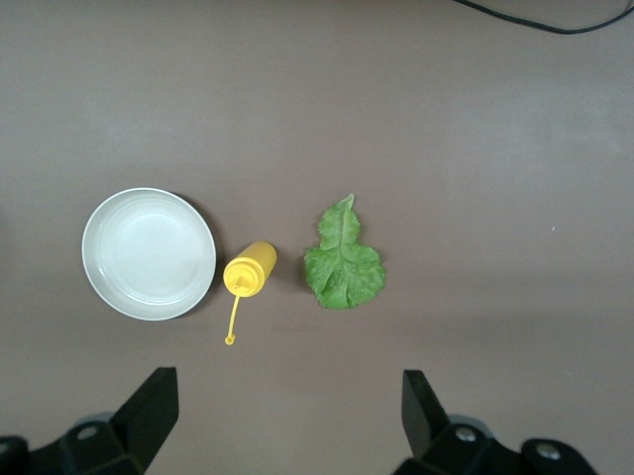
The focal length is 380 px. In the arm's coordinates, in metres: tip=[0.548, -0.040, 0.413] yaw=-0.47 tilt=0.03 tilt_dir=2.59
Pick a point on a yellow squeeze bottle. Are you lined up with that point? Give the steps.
Yellow squeeze bottle: pixel (245, 276)
Spot straight below the gripper: (317, 248)
Gap right in the picture: about -0.077 m
Gap up in the picture: about -0.011 m
Picture right, in the arm's axes = (cos(yaw), sin(yaw)) = (cos(-0.47), sin(-0.47)) = (0.892, -0.453)
Picture up, in the arm's axes = (-sin(yaw), cos(yaw)) = (0.453, 0.892)
Move = gap right * picture right + gap up * picture up = -0.077 * (0.892, -0.453) + (-0.011) * (0.453, 0.892) = (-0.074, 0.025) m
Goal = tip + move = (0.548, -0.040) + (-0.074, 0.025) = (0.474, -0.015) m
Length of the move = sqrt((-0.074)^2 + 0.025^2) = 0.078 m
Lined up (within 0.02 m)? 0.078 >= 0.02, so no
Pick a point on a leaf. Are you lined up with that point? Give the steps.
Leaf: pixel (344, 269)
Spot straight below the gripper: (317, 248)
Gap right in the picture: about 0.039 m
Gap up in the picture: about -0.032 m
Picture right, in the arm's axes = (cos(yaw), sin(yaw)) = (cos(-0.47), sin(-0.47)) = (0.892, -0.453)
Picture up, in the arm's axes = (-sin(yaw), cos(yaw)) = (0.453, 0.892)
Move = gap right * picture right + gap up * picture up = 0.039 * (0.892, -0.453) + (-0.032) * (0.453, 0.892) = (0.020, -0.046) m
Goal = tip + move = (0.548, -0.040) + (0.020, -0.046) = (0.568, -0.086) m
Length of the move = sqrt(0.020^2 + (-0.046)^2) = 0.050 m
Lined up (within 0.02 m)? 0.050 >= 0.02, so no
